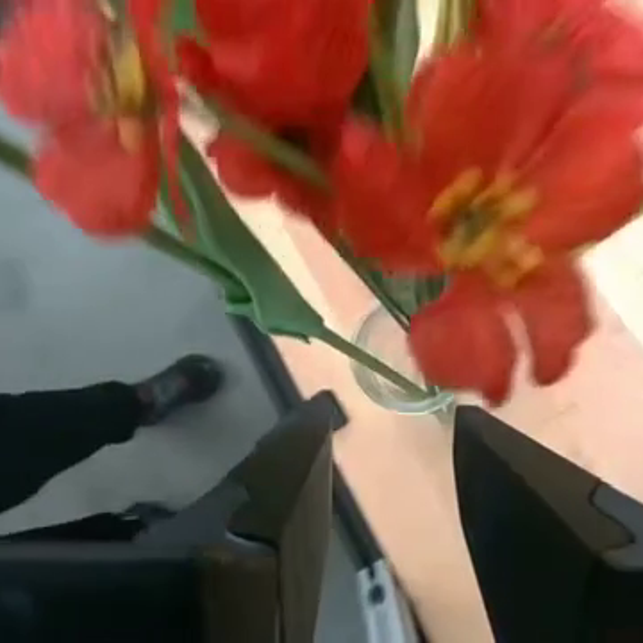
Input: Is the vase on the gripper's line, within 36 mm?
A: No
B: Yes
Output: A
